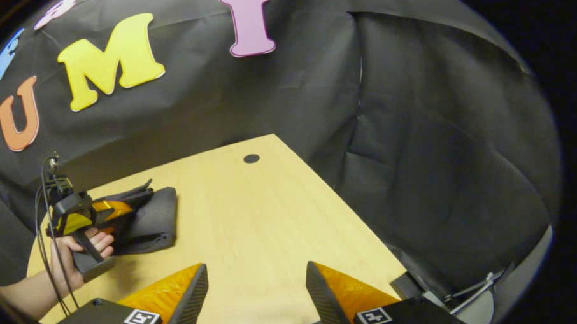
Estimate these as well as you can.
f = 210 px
Estimate, in the real 3D scene, the distance from point (x=351, y=195) to point (x=231, y=71).
37.8 in
Please estimate how far point (x=396, y=170) lies from point (x=307, y=86).
22.7 in
how much farther is point (x=378, y=176) compared to point (x=307, y=86)
7.0 in
Tell me which of point (x=351, y=195) and point (x=231, y=71) sits nearer to the lens.
point (x=231, y=71)
I'd like to know which is nearer the camera: point (x=339, y=139) or point (x=155, y=250).
point (x=155, y=250)
